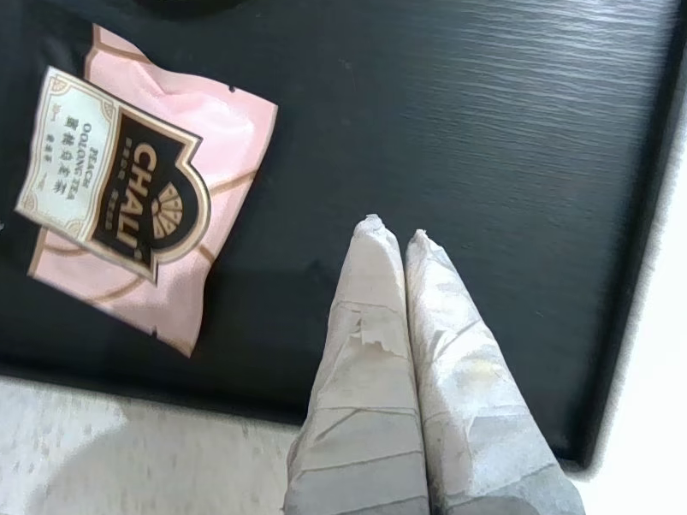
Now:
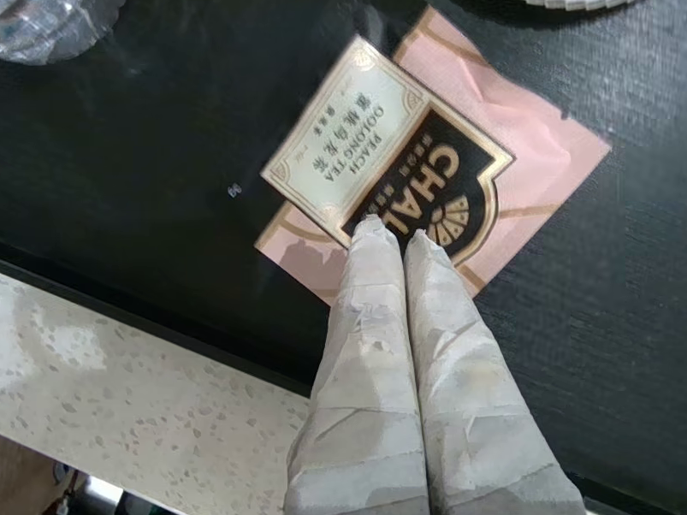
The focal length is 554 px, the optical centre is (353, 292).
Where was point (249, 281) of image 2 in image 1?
[34, 302]
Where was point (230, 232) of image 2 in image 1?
[5, 265]
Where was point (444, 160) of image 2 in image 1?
[144, 156]
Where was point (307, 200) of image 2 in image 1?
[57, 222]
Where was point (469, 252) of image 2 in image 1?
[199, 233]
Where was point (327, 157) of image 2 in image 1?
[63, 179]
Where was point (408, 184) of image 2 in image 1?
[127, 185]
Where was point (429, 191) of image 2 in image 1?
[142, 187]
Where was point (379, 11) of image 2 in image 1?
[60, 40]
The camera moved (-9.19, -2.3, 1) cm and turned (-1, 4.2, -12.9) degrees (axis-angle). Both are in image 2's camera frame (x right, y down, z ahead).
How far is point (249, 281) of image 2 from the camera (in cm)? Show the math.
In image 1: (34, 302)
Lens distortion: small
With the camera's turn undone = (34, 302) rotated by (1, -4.2, 12.9) degrees = (-15, 213)
Shift in x = -15 - 249 = -264 px
Pixels from centre = -15 - 353 = -368 px
Depth = (focal length · move right - pixels from centre · move ahead) / shift = (554 · (-9.19) - (-368) · 1) / (-264) = (-5091.26 - (-368)) / (-264) = -4723.26 / (-264) = 17.9 cm
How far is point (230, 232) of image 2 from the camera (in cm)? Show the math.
In image 1: (5, 265)
Lens distortion: small
With the camera's turn undone = (5, 265) rotated by (1, -4.2, 12.9) degrees = (-38, 168)
Shift in x = -38 - 230 = -268 px
Pixels from centre = -38 - 353 = -391 px
Depth = (focal length · move right - pixels from centre · move ahead) / shift = (554 · (-9.19) - (-391) · 1) / (-268) = (-5091.26 - (-391)) / (-268) = -4700.26 / (-268) = 17.5 cm
